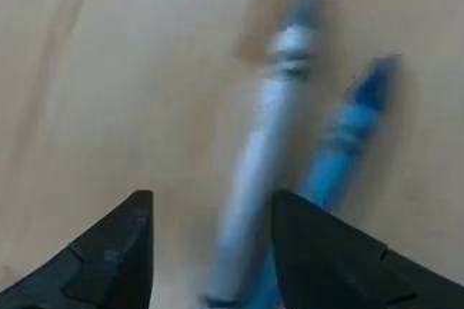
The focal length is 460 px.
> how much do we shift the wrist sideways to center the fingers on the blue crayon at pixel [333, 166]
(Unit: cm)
right: 2.8cm
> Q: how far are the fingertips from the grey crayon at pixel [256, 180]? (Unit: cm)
1.3cm
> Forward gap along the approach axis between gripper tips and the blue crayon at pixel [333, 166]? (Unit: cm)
0.6cm
